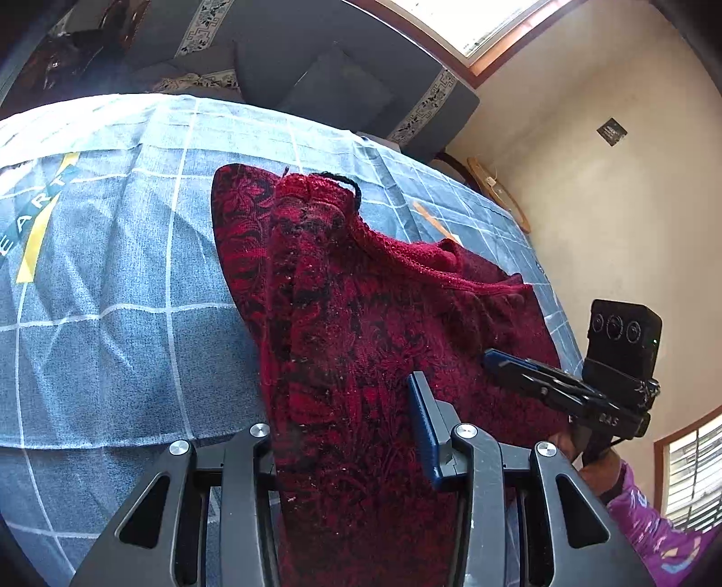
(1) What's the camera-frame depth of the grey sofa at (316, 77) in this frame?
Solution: 745 mm
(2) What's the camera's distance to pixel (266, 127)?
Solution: 278 mm
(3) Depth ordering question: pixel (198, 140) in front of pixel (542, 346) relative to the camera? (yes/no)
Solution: Yes
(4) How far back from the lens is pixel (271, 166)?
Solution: 252 mm
